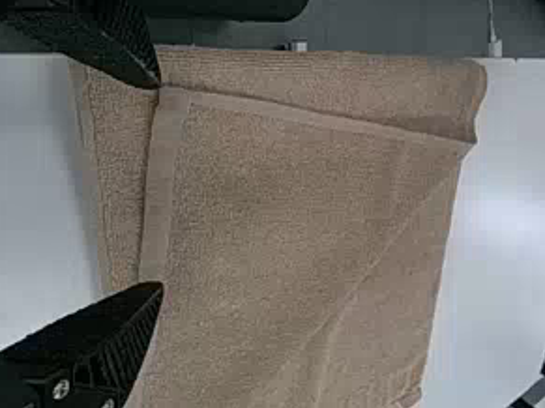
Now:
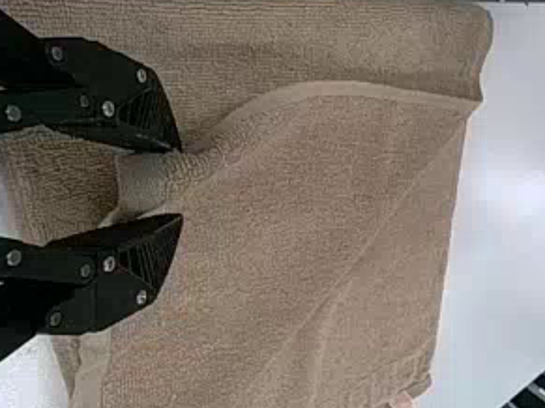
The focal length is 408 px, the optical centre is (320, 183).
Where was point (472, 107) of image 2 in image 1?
[468, 148]
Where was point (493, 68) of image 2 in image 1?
[486, 115]
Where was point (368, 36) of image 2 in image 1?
[384, 87]
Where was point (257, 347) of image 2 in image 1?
[275, 351]
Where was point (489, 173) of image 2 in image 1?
[480, 204]
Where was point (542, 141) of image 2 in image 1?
[527, 177]
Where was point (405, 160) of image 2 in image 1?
[409, 191]
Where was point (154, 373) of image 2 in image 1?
[189, 369]
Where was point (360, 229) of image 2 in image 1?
[368, 250]
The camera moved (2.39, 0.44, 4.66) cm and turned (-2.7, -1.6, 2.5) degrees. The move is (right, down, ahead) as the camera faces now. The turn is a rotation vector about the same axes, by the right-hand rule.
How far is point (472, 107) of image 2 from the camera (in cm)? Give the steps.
Same point in image 1: (468, 148)
Lens distortion: small
Corrected for the turn = (468, 148) rotated by (2.7, 1.6, -2.5) degrees = (480, 121)
Shift in y = 121 - 107 = 14 px
Pixels from centre = 121 - 183 = -62 px
Depth = (focal length * move down - pixels from centre * move ahead) / shift = (408 * 0.44 - (-62) * 4.66) / 14 = (179.52 - (-288.92)) / 14 = 468.44 / 14 = 33.5 cm
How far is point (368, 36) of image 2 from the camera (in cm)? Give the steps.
Same point in image 1: (384, 87)
Lens distortion: small
Corrected for the turn = (384, 87) rotated by (2.7, 1.6, -2.5) degrees = (392, 63)
Shift in y = 63 - 36 = 27 px
Pixels from centre = 63 - 183 = -120 px
Depth = (focal length * move down - pixels from centre * move ahead) / shift = (408 * 0.44 - (-120) * 4.66) / 27 = (179.52 - (-559.2)) / 27 = 738.72 / 27 = 27.4 cm
